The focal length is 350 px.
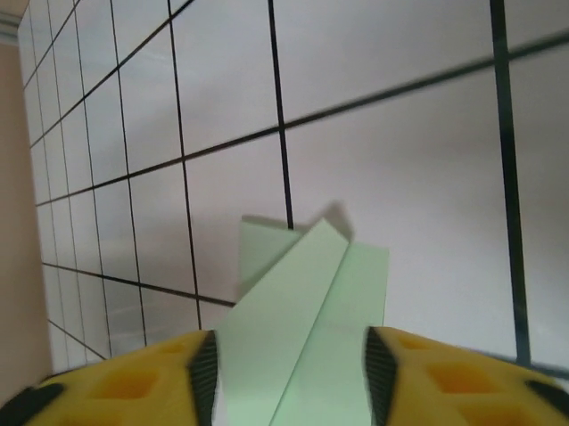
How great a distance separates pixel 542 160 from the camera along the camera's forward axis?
10.7 cm

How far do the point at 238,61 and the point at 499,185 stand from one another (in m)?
0.15

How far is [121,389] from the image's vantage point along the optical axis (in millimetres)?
71

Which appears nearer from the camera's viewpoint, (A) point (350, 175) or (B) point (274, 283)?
(A) point (350, 175)

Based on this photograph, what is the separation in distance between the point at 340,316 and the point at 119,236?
0.27 m

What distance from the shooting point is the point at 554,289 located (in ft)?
0.35

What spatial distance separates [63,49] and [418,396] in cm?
52.4

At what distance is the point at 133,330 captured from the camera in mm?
343

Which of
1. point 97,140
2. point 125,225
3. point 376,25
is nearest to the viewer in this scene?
point 376,25

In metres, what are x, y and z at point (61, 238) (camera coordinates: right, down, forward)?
(-0.325, 0.037, 0.508)

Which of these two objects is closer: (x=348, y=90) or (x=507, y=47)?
(x=507, y=47)

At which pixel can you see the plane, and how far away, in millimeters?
(306, 285), 178 millimeters

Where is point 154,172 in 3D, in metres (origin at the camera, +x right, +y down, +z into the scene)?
(-0.105, -0.033, 0.285)

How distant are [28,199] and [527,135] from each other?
2.434 ft

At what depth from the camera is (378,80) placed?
142 millimetres

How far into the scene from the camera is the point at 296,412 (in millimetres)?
190

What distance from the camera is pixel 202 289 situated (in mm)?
248

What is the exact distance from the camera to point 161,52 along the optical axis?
262 millimetres
